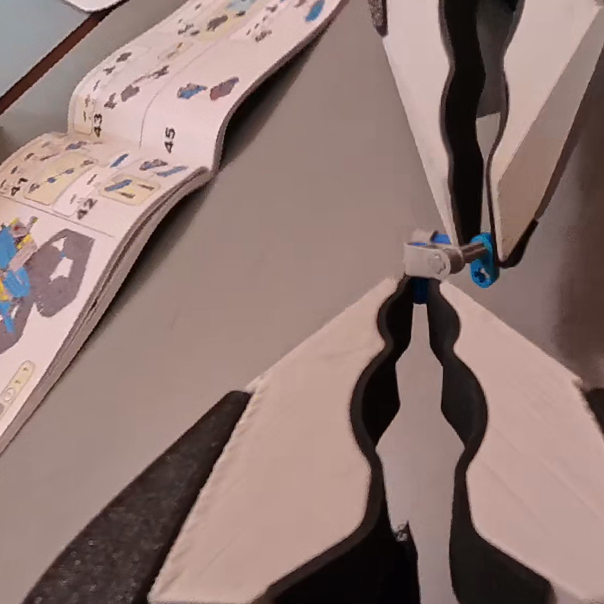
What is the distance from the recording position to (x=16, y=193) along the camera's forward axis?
0.341 metres

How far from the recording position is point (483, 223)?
201 millimetres

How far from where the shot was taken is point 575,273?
0.181 meters

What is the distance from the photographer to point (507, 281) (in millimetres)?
193

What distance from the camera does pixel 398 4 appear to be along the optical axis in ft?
0.495

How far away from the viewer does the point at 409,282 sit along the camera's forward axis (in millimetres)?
134

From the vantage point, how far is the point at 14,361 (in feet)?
0.933
